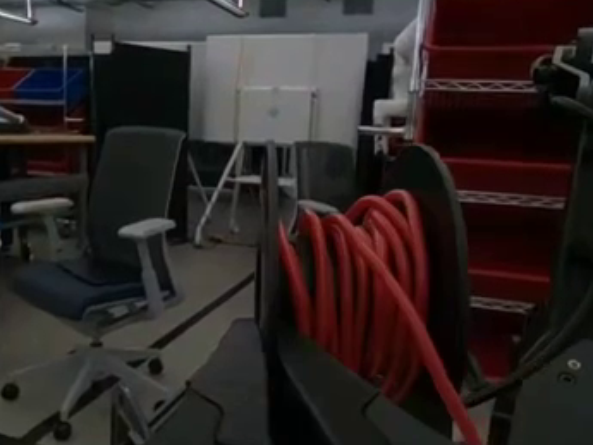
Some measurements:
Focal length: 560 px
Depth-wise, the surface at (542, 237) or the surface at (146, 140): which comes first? surface at (542, 237)
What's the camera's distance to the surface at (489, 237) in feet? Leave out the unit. 6.1
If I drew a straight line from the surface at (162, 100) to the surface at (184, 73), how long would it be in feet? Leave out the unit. 1.1
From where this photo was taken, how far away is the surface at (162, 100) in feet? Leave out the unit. 15.7
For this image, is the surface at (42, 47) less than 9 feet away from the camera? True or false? false
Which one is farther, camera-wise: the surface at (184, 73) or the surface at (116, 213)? surface at (184, 73)
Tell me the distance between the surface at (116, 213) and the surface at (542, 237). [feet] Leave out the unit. 4.9
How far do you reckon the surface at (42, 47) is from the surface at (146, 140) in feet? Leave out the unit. 13.7
